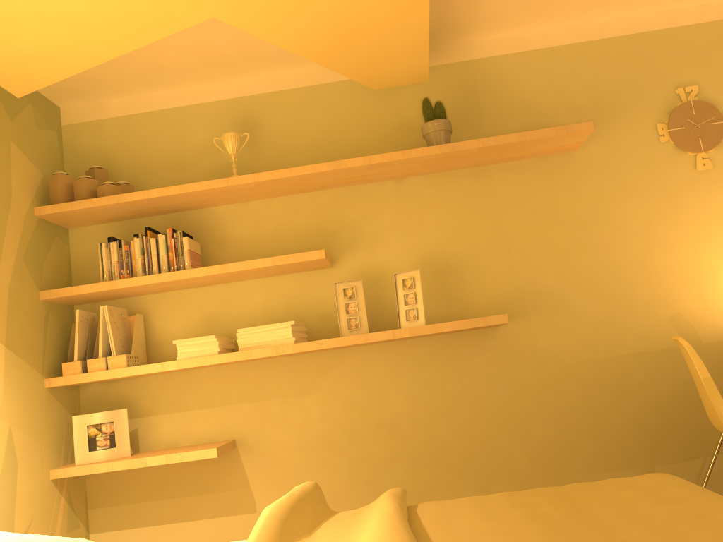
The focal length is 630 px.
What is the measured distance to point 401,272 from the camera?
9.53ft

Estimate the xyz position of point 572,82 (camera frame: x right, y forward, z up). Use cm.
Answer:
(107, 315, 95)

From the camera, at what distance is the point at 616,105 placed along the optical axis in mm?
3123

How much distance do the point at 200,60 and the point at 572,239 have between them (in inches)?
79.0

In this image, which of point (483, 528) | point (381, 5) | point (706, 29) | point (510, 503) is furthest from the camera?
point (706, 29)

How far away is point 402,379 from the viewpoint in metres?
3.00

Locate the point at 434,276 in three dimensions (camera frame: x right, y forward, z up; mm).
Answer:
(357, 3063, -29)

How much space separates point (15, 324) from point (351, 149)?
1.73 metres

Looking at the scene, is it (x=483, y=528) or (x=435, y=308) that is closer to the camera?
(x=483, y=528)

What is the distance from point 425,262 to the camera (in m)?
3.08

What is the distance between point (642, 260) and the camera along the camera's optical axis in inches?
118

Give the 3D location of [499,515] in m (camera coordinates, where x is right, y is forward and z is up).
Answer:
(0.35, 1.57, -0.61)

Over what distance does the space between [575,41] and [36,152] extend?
2.73m

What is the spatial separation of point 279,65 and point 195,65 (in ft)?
1.38

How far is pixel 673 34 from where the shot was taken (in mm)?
3155

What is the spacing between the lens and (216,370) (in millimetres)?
3070

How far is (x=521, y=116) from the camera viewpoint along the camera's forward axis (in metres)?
3.15

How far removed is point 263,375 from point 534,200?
1583 millimetres

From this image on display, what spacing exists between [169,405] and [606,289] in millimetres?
2189

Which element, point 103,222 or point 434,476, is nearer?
point 434,476

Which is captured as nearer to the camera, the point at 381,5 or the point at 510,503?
the point at 510,503

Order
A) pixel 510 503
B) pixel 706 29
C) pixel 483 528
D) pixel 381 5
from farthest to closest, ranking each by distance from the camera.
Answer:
1. pixel 706 29
2. pixel 381 5
3. pixel 510 503
4. pixel 483 528

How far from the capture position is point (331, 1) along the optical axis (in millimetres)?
2280
